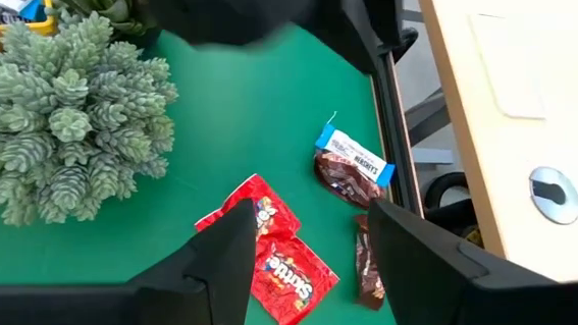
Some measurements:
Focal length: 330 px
Q1. So how far away from us is the spot at (268, 311) in this picture, in millimeters? Roughly is fine. Spell it out.
A1. three hundred five millimetres

Q2. Could you estimate how much farther the spot at (502, 106) is from the camera than the red packet at (278, 258), in millimeters? Roughly is fine. Spell it out.
A2. one hundred thirty-four millimetres

Q3. Answer this for the image: the spot at (171, 164) closer to the camera than the spot at (11, 99)?
A3. no

Q4. Give the depth of the spot at (82, 236) relative to the camera. Measure in millimeters. Roughly is fine. Spell it out.
A4. two hundred eighty-nine millimetres

Q5. please estimate depth for the spot at (463, 143)
Measure in millimeters. Roughly is fine. Spell it out.
A5. four hundred thirty-five millimetres

